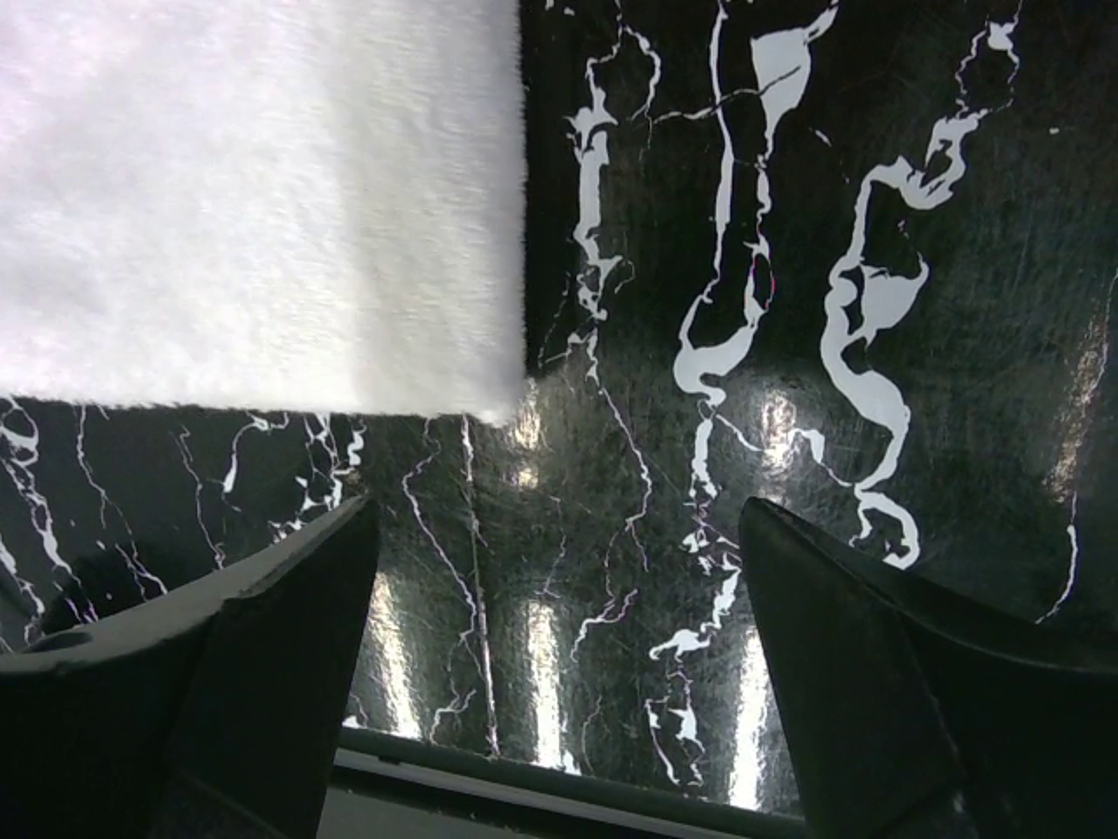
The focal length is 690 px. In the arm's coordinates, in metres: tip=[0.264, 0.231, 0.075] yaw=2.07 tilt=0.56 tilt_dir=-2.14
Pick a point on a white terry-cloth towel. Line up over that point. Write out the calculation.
White terry-cloth towel: pixel (262, 196)
Where the gripper would land: (621, 413)
Error right in the picture ≈ -0.081 m
Error up in the picture ≈ 0.064 m
Picture right, in the arm's axes = (cos(yaw), sin(yaw)) = (cos(2.07), sin(2.07)) = (-0.479, 0.878)
Picture up, in the arm's axes = (-sin(yaw), cos(yaw)) = (-0.878, -0.479)
Move = error right × picture right + error up × picture up = -0.081 × (-0.479, 0.878) + 0.064 × (-0.878, -0.479) = (-0.017, -0.102) m
Target = tip + move = (0.264, 0.231) + (-0.017, -0.102) = (0.247, 0.129) m
Distance to move = √((-0.017)² + (-0.102)²) = 0.103 m
Lined up before the move (within 0.02 m)? 0.103 ≥ 0.02, so no
